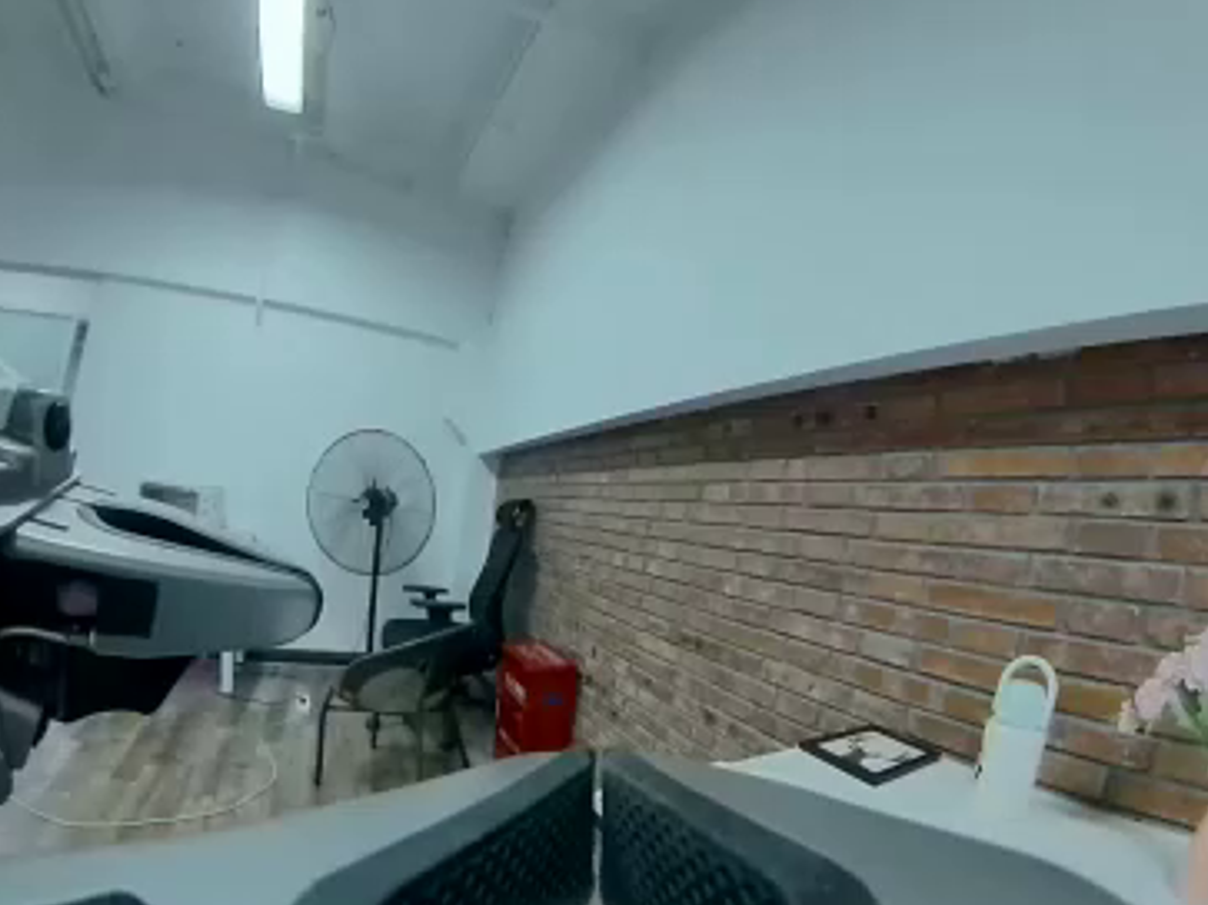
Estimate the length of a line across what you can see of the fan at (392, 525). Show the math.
True span ≈ 62.8 cm
Endpoints: (330, 555), (432, 507)
Span in the image = √((432 - 330)² + (555 - 507)²) = 113 px
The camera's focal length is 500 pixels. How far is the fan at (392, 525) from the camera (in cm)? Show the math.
Depth = focal length × true span / span in the image = 500 × 62.8 / 113 = 277.9 cm
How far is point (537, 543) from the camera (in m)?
2.411
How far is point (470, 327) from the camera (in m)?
3.169
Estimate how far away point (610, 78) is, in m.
1.980
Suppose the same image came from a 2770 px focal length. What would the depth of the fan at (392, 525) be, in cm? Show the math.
Depth = focal length × true span / span in the image = 2770 × 62.8 / 113 = 1539.4 cm
